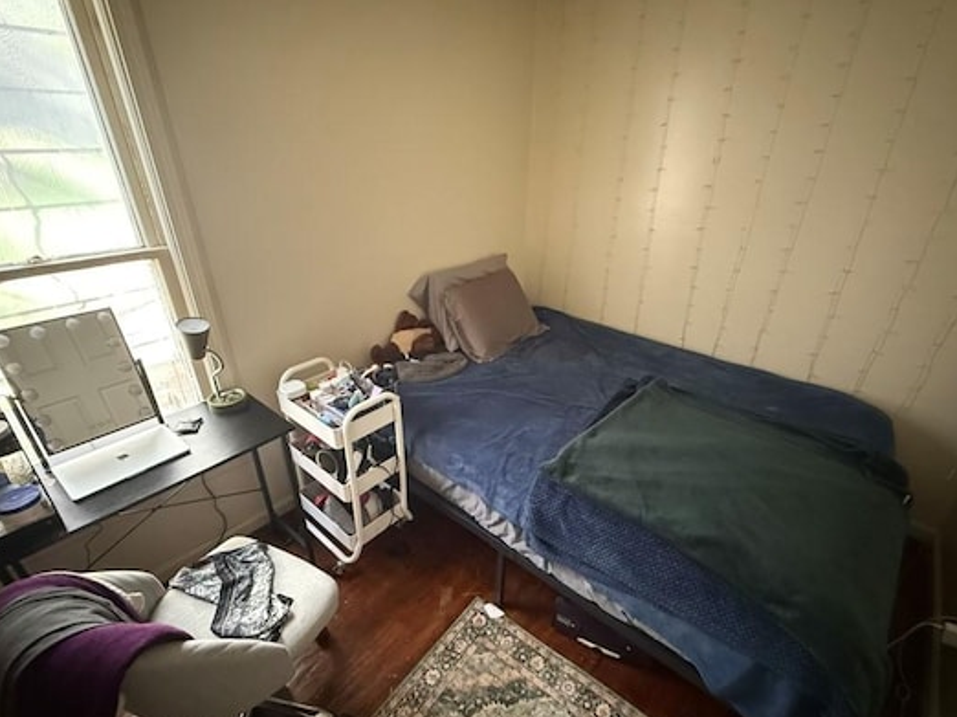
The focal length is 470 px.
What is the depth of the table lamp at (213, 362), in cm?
161.8
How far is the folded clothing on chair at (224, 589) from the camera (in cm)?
126.0
